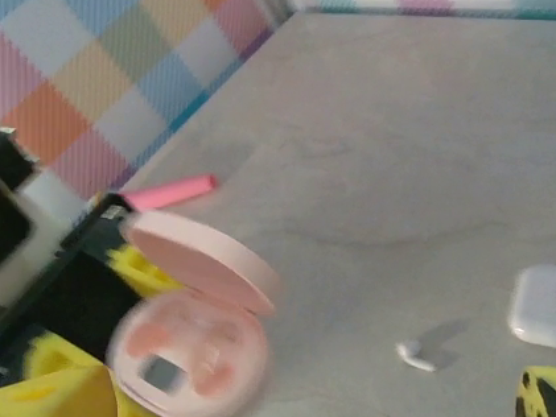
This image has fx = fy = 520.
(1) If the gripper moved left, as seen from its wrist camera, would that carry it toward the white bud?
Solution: no
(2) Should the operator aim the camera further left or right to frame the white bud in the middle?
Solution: right
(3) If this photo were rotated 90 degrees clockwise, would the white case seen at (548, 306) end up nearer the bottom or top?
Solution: bottom
